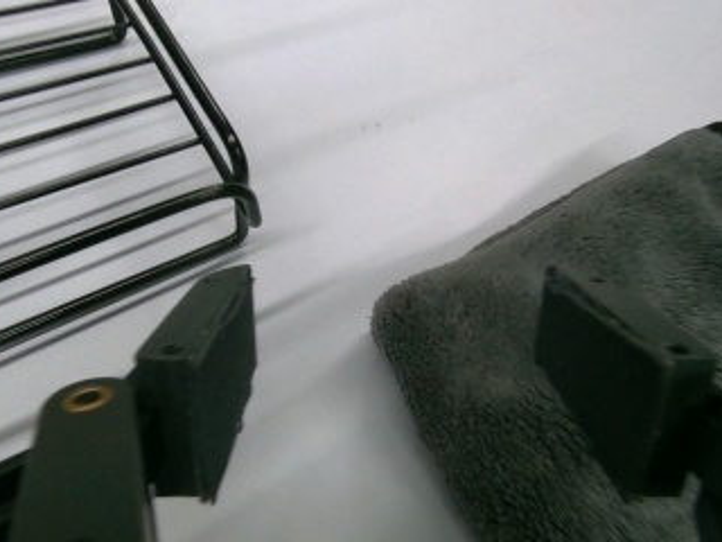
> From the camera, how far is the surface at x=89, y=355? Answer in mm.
135 millimeters
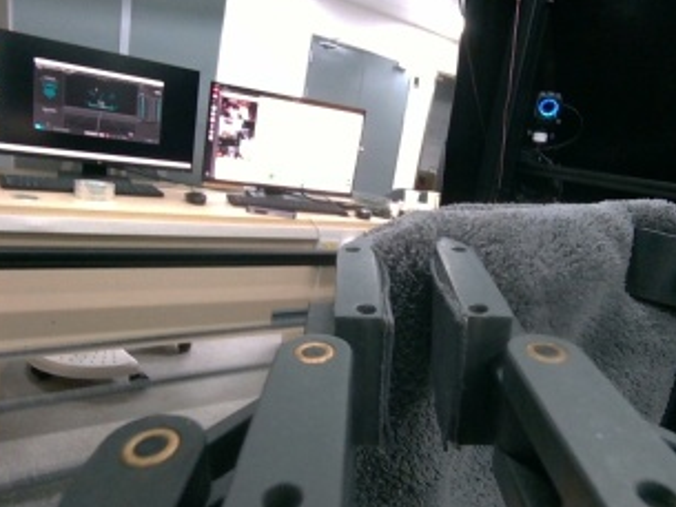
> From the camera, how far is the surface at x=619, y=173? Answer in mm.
1348 millimeters
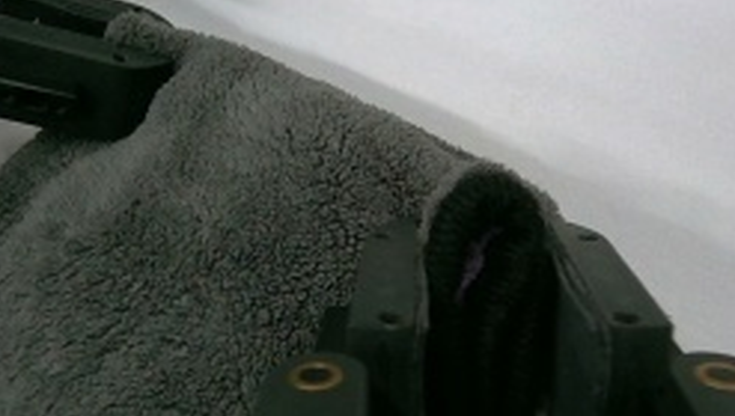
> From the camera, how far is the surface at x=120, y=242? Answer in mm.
122 millimeters
